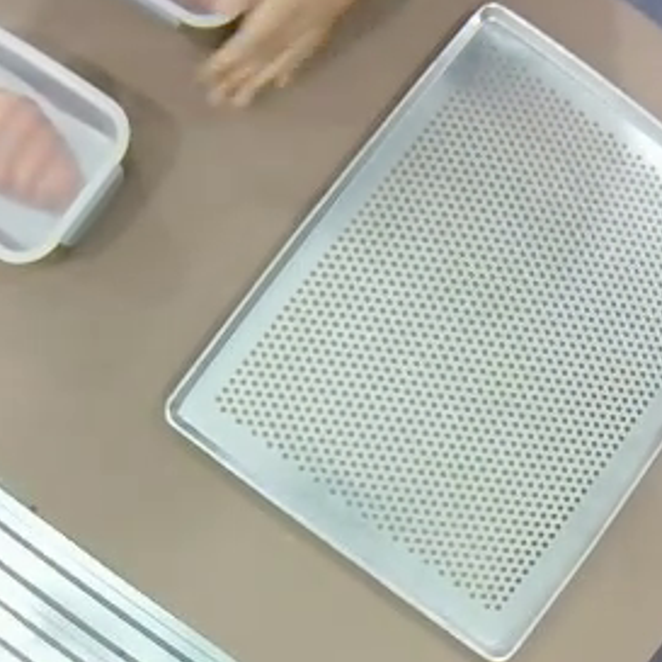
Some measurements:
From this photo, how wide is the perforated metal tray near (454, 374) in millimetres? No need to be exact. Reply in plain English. The real-world width of the perforated metal tray near (454, 374) is close to 307 mm.
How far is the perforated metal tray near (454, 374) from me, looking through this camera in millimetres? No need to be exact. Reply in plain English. The distance between the lens and the perforated metal tray near (454, 374) is 624 mm.
